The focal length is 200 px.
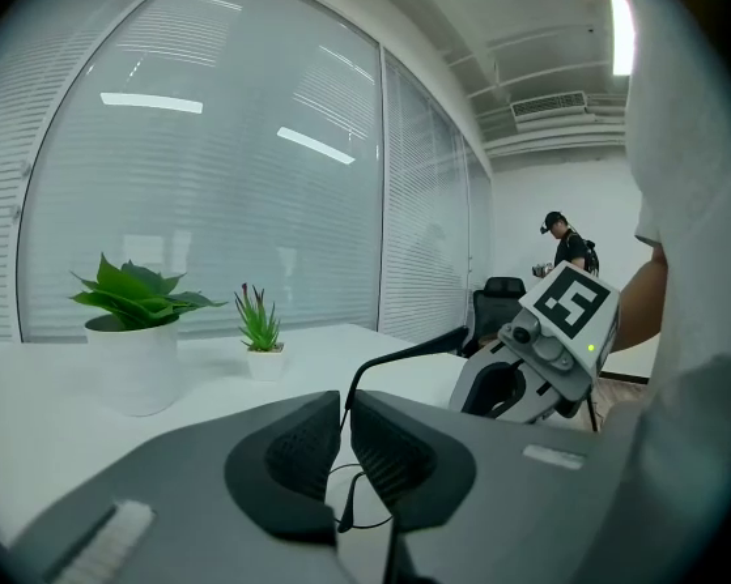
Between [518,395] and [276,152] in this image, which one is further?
[276,152]

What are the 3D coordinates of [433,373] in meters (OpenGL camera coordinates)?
(0.122, -0.143, -0.329)

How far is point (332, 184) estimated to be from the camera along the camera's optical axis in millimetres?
578

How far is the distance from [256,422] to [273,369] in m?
0.213

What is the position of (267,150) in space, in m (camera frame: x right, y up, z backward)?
(-0.254, 0.380, -0.423)

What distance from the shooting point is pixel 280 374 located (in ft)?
0.842

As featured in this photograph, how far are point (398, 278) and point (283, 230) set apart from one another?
51.3 centimetres

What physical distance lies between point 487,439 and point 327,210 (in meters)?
0.625

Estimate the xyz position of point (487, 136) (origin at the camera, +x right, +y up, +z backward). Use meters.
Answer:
(1.674, 2.083, -2.057)

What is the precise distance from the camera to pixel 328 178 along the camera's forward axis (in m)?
0.566

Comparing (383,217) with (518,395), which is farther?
(383,217)

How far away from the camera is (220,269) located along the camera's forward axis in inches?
15.19

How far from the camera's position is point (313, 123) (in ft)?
1.647

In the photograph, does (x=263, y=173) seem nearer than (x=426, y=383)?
No

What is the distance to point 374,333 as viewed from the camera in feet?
1.812

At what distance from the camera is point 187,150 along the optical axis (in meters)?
0.289

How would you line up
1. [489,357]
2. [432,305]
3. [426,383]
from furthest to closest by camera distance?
1. [432,305]
2. [426,383]
3. [489,357]

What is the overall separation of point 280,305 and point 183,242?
0.281 m

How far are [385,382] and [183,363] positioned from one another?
327mm

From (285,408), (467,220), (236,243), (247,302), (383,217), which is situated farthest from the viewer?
(467,220)

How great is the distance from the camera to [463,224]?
1.398 m

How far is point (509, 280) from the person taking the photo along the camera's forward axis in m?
1.468

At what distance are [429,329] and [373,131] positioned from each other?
101.4 cm
